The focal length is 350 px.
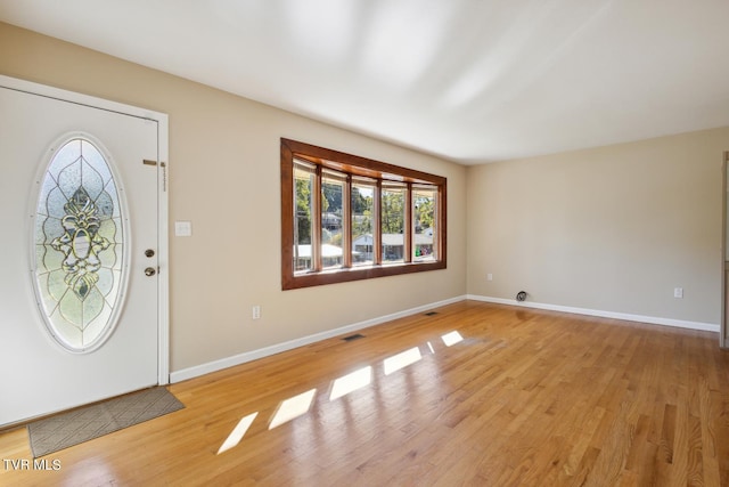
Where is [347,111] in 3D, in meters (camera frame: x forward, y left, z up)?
(3.56, 0.17, 1.36)

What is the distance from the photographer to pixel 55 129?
230 cm

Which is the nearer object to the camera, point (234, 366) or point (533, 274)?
point (234, 366)

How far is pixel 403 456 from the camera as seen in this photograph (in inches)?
73.4

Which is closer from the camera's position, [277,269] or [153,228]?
[153,228]

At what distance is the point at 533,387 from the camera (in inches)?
107

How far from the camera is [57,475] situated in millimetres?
1717

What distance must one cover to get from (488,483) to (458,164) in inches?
210

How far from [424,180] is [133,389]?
4.44 m

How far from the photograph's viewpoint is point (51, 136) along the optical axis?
2.29 meters

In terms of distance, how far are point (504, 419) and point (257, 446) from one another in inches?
60.3

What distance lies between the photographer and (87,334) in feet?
7.97

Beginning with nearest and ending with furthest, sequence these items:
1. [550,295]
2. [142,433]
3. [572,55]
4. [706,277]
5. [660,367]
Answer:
[142,433], [572,55], [660,367], [706,277], [550,295]

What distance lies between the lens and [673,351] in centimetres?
351

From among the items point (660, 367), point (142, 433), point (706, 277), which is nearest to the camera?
point (142, 433)

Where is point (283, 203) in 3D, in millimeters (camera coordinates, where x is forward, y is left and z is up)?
(3557, 835, 409)

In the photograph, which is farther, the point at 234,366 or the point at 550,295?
the point at 550,295

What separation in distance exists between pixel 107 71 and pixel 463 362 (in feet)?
12.2

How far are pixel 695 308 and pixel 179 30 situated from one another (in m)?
6.14

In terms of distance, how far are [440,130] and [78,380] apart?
412cm

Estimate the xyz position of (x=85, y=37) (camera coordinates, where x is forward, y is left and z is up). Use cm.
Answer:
(228, 183, 136)

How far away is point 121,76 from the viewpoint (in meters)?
2.57

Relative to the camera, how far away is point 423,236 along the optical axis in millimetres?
5812
